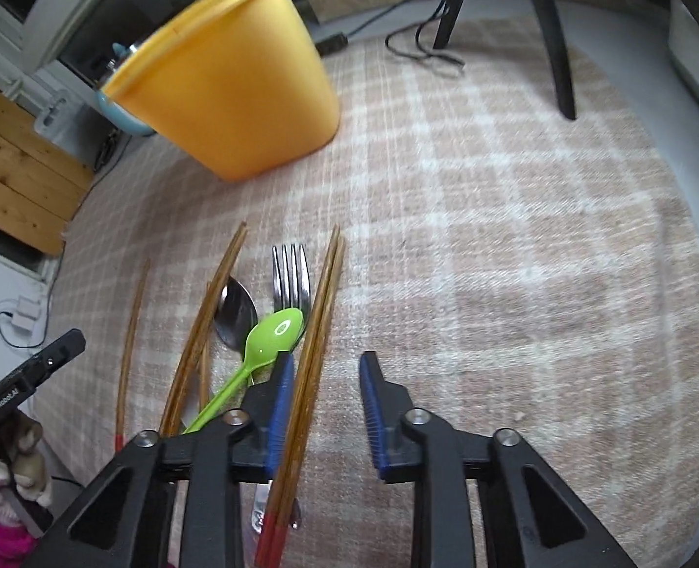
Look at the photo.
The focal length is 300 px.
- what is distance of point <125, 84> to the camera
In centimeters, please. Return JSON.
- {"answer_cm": 11.3}
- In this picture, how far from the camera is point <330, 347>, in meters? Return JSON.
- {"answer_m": 0.162}
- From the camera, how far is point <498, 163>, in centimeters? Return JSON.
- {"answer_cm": 16.3}
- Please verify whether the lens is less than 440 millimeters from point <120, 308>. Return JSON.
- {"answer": true}
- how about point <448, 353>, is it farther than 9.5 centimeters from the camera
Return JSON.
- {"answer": true}
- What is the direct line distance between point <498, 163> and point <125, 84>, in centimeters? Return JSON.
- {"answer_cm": 23.7}
